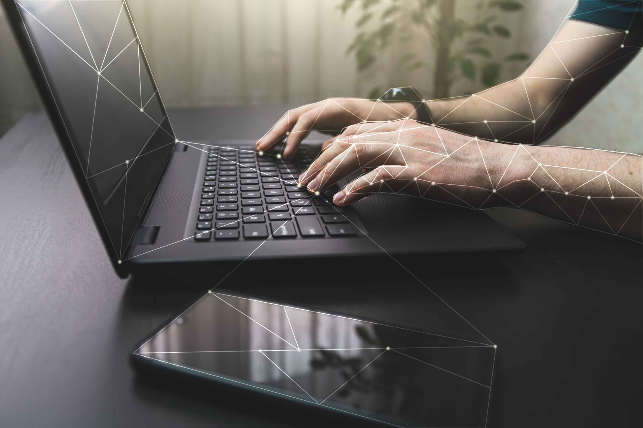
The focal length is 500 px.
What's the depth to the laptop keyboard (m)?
Around 0.323 metres.

